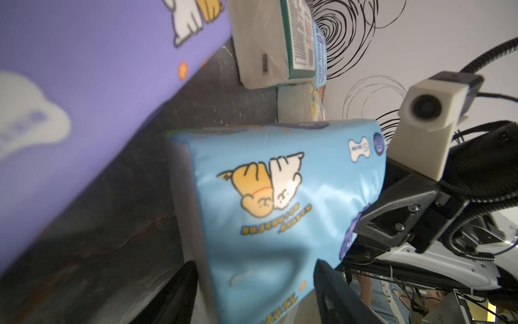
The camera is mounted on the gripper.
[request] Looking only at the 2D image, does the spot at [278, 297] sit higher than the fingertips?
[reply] No.
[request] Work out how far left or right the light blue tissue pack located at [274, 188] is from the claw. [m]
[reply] Just about 0.007 m right.
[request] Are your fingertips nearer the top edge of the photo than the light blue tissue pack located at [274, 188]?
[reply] No.
